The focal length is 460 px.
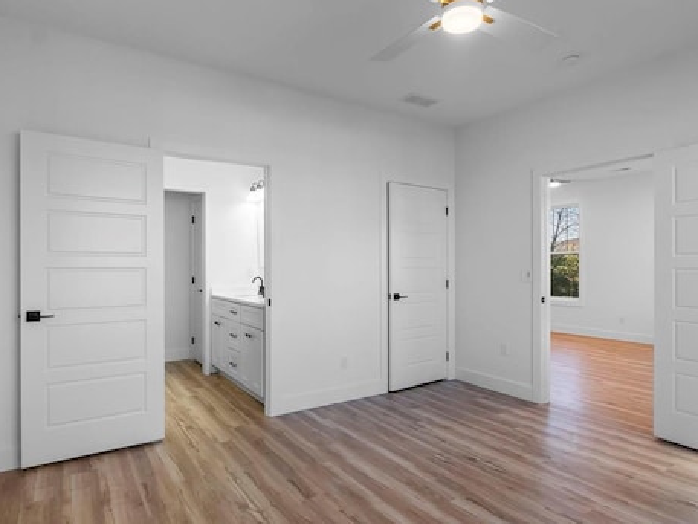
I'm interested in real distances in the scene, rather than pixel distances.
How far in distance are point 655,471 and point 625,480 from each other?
0.29 meters

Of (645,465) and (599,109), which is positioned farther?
(599,109)

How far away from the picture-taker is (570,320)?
8.43m

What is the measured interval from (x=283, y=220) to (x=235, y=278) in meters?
2.09

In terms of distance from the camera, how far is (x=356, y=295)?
455 cm

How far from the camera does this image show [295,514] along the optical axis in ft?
8.08

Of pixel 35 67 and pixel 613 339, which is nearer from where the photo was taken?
pixel 35 67

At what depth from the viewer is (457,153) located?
5275 millimetres

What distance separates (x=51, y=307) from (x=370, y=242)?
106 inches

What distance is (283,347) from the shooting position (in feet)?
13.5

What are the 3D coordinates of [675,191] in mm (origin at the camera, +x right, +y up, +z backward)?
(2376, 510, -3256)

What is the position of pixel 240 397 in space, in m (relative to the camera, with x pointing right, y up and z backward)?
(-1.05, -1.33, -4.58)

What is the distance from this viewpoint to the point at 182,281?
6387 millimetres

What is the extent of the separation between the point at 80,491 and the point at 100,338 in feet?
3.17

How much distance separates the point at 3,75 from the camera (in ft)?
10.2

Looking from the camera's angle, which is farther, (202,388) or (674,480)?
(202,388)

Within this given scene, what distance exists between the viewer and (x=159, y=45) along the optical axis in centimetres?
344

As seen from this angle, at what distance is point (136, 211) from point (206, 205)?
7.70 ft

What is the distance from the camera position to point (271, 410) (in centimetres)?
404

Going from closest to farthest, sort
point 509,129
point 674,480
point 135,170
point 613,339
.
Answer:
point 674,480 < point 135,170 < point 509,129 < point 613,339

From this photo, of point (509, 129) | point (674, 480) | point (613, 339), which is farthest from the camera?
point (613, 339)

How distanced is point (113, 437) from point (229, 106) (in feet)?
8.72

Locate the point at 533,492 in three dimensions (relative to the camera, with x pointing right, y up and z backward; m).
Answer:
(1.07, -1.33, -2.61)
